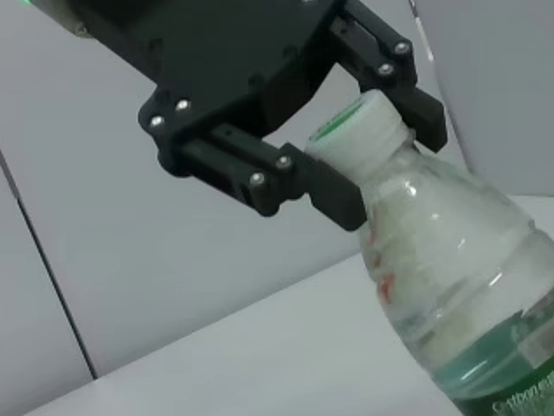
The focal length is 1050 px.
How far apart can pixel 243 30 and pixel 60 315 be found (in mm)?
586

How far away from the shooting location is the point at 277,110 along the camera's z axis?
36.3 cm

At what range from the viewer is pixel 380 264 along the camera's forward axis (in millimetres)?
350

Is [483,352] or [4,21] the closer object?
[483,352]

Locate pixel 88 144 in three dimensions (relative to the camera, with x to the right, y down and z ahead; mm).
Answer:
(-160, -54, 905)

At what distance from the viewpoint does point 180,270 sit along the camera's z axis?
0.937 m

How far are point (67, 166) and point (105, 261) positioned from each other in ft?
0.286

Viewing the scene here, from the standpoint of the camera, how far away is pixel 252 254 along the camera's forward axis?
0.957 meters

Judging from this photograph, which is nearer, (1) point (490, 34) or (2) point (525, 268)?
(2) point (525, 268)

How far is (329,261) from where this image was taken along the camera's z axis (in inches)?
38.63

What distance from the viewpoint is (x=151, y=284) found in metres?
0.930

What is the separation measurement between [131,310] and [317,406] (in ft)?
1.002

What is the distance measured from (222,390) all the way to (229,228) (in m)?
0.223

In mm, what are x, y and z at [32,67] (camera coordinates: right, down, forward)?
(-203, -117, 887)

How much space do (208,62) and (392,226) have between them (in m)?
0.085

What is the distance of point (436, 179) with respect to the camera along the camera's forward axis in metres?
0.345

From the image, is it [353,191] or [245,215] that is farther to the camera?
[245,215]

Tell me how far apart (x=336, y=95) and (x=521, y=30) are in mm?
188

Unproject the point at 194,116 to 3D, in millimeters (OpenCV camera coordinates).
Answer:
(-27, -31, 351)

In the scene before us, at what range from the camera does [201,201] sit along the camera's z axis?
3.081 ft

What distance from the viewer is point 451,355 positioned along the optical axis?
0.338 metres
